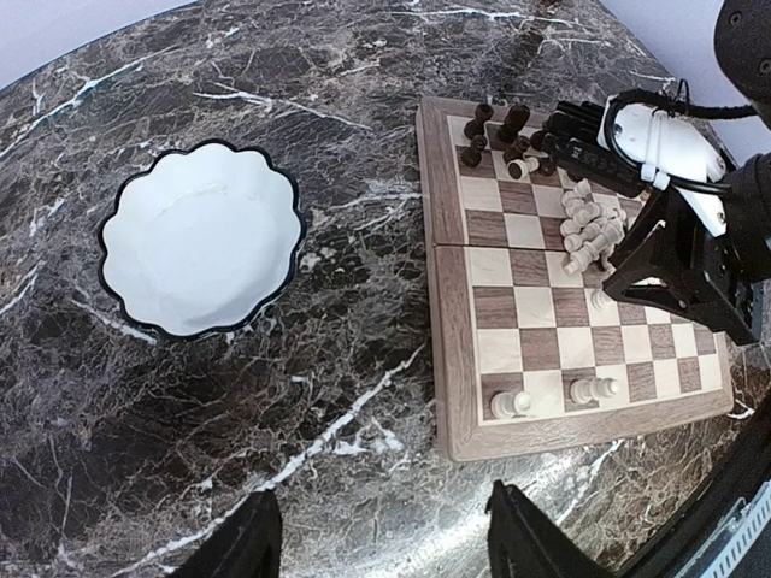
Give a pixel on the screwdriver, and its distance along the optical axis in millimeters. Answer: I can't tell, because I don't see any screwdriver.
